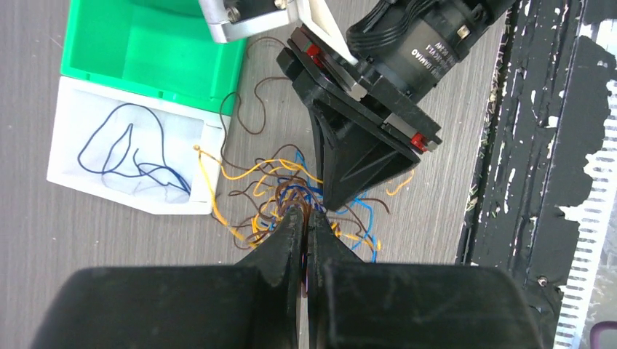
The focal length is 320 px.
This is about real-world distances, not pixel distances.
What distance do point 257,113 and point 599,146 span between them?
37.6 cm

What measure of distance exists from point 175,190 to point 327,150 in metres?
0.270

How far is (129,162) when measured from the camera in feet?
1.352

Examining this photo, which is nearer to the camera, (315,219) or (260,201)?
(315,219)

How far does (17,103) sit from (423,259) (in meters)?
0.594

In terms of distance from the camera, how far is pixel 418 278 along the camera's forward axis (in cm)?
3.4

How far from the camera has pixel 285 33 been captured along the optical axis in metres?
0.375

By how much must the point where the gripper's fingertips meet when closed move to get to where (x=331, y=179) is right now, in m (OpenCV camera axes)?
(0.018, -0.015, 0.070)

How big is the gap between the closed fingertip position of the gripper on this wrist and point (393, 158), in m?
0.093

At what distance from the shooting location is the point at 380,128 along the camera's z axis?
18.1 centimetres

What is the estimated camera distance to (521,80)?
13.24 inches

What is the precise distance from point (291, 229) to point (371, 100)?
10.0 centimetres

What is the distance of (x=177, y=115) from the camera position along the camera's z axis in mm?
403

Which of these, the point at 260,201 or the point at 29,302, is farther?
the point at 29,302

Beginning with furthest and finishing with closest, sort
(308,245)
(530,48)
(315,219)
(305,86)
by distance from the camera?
(530,48) > (305,86) > (315,219) > (308,245)

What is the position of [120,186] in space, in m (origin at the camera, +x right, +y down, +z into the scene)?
(-0.218, 0.012, 0.362)

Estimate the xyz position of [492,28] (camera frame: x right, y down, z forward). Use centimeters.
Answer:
(19.9, -16.0, 33.7)

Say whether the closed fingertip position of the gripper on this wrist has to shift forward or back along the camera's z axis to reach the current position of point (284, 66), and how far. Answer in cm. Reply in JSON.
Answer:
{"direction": "forward", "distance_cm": 3.4}

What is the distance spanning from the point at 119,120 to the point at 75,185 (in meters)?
0.101

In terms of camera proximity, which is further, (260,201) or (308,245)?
(260,201)

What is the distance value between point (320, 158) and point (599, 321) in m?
0.372

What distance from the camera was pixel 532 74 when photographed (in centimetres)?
33.4

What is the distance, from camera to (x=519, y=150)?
0.342 m

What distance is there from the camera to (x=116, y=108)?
36.3 cm

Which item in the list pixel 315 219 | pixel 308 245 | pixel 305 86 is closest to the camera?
pixel 308 245

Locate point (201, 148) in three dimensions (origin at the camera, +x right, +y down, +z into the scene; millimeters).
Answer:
(-122, -32, 357)

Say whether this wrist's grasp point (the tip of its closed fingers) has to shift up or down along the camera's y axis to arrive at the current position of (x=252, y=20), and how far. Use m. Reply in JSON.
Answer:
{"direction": "up", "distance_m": 0.085}
